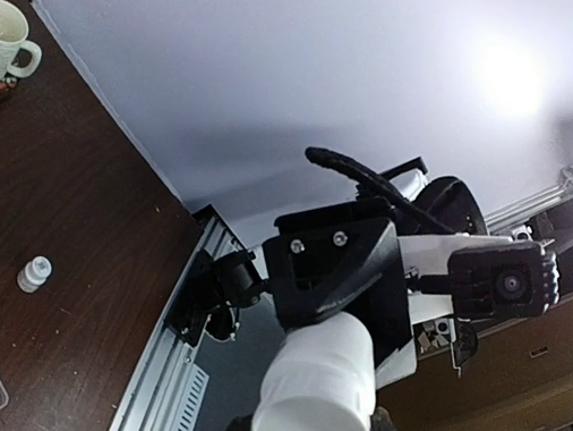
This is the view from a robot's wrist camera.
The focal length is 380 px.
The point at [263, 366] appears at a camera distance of 73.1 centimetres.
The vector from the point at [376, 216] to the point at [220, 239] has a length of 63.9 centimetres.
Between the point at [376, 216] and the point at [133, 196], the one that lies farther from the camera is the point at [133, 196].
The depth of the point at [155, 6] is 61.0 centimetres.
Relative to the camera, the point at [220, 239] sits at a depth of 80.5 centimetres.
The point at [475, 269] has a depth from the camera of 16.7 centimetres.
